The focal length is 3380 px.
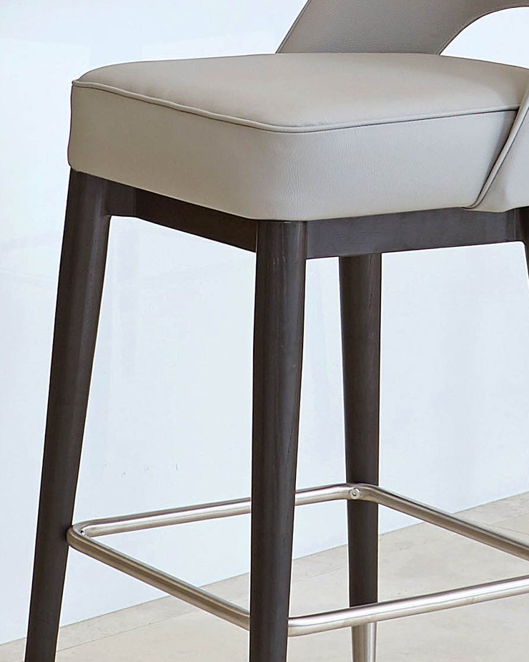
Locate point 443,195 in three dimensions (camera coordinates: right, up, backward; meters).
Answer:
(0.16, 0.12, -2.93)

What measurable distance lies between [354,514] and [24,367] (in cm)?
54

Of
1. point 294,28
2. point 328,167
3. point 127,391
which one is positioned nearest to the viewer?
point 328,167

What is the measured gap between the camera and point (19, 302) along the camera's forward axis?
13.2 ft

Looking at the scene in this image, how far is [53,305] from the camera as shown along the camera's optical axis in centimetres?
412

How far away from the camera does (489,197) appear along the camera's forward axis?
9.74 feet

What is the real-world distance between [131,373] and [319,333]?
383 millimetres

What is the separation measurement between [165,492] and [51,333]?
1.09ft

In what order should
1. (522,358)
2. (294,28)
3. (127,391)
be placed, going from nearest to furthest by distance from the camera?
1. (294,28)
2. (127,391)
3. (522,358)

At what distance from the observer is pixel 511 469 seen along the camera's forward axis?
16.6 ft

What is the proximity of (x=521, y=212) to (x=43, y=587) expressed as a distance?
24.9 inches

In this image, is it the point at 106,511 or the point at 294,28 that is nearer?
the point at 294,28

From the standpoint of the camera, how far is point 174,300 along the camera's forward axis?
4297 millimetres

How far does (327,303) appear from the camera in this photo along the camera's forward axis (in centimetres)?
457

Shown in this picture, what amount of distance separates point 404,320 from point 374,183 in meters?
1.89

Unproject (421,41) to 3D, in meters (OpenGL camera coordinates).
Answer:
(0.16, 0.30, -3.46)

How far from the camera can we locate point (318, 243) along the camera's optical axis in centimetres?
290

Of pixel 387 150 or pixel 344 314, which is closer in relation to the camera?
pixel 387 150

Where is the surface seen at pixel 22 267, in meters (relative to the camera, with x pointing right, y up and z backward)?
(-0.29, 0.08, -4.04)

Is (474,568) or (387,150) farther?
(474,568)

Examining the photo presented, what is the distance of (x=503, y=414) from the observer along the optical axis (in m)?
5.03

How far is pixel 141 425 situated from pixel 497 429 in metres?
0.89

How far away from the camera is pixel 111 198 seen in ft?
10.5
